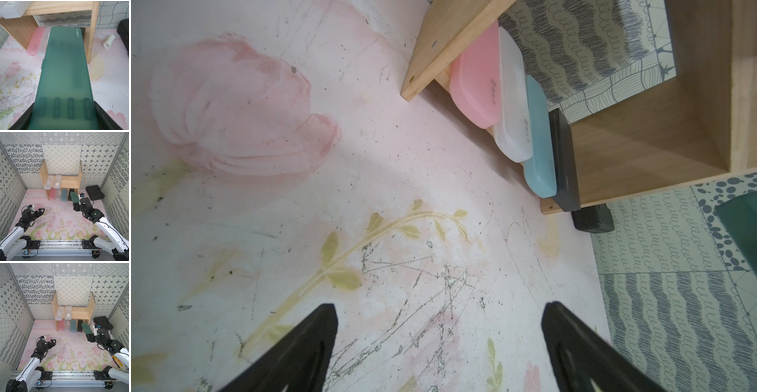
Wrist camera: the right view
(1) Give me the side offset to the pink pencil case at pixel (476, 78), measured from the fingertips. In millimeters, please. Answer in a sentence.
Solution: Measured left/right from the fingertips, the pink pencil case at pixel (476, 78) sits 43 millimeters right.
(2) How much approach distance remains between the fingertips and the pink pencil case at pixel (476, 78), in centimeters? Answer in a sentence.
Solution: Along the tool axis, the pink pencil case at pixel (476, 78) sits beyond the tool tip by 21.7 centimeters.
